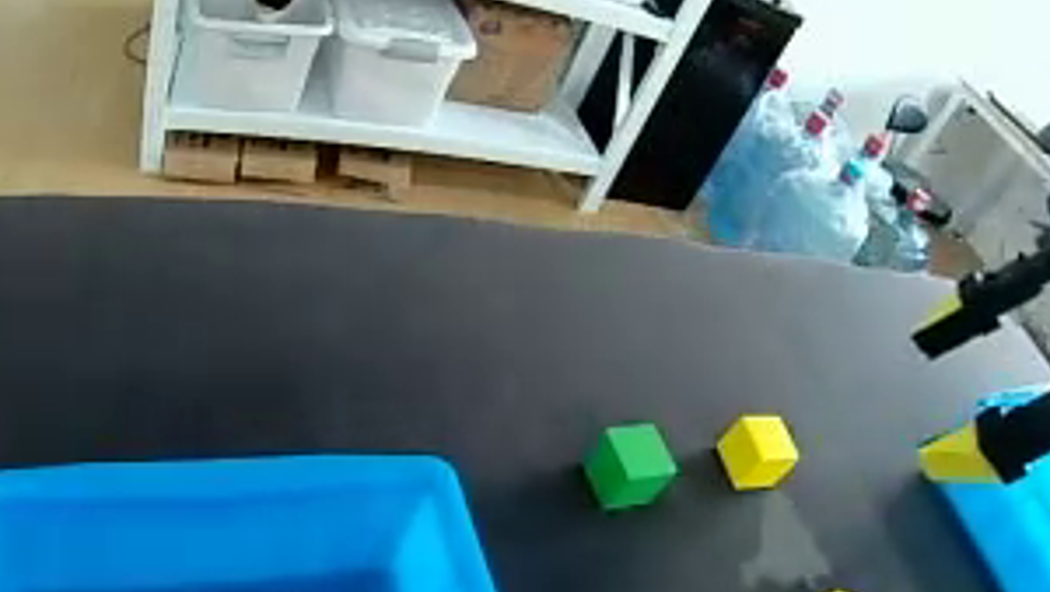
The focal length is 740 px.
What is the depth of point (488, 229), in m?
0.472
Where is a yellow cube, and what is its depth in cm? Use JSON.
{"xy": [761, 453], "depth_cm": 38.9}
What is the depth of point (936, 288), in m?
0.740
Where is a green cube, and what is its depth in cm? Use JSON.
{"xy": [628, 471], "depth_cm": 34.4}
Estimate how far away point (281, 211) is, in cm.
40.7
